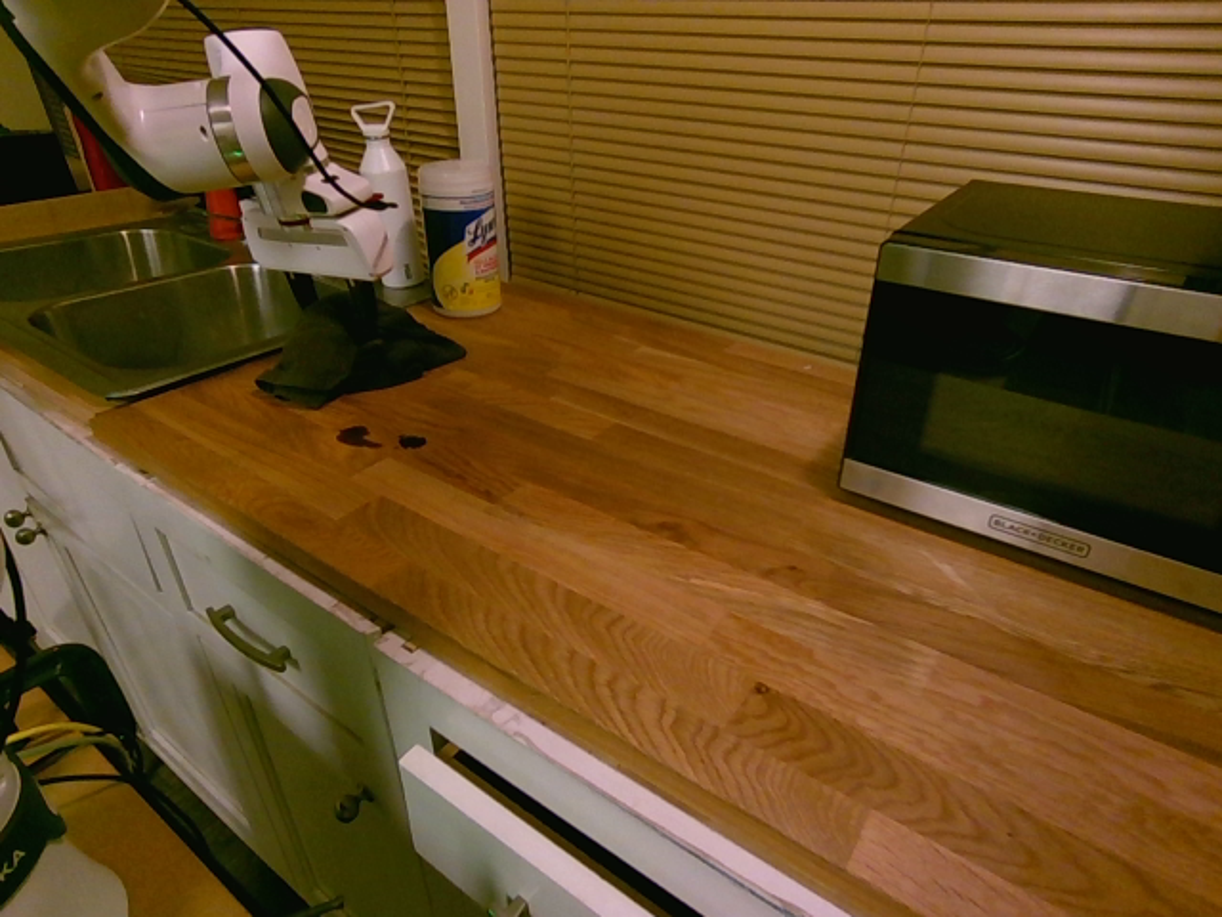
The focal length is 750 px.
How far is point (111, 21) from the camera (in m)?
0.508
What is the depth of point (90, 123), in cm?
63.1
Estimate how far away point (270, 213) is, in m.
0.820
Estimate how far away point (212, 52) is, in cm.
73.1
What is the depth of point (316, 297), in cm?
94.0
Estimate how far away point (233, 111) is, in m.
0.677
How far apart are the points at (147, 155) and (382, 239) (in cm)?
22.9
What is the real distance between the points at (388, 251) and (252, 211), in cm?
17.4
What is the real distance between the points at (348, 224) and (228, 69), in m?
0.170
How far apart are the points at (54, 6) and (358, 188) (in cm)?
33.3
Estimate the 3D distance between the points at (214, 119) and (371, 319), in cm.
27.7
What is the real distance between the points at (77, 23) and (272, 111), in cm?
18.6
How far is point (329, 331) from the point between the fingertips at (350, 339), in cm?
3.9
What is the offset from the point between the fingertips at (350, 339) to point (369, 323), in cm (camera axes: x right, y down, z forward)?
3.8, -1.1, -4.5
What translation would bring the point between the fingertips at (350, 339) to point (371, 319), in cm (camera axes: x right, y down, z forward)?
4.1, -1.6, -4.4
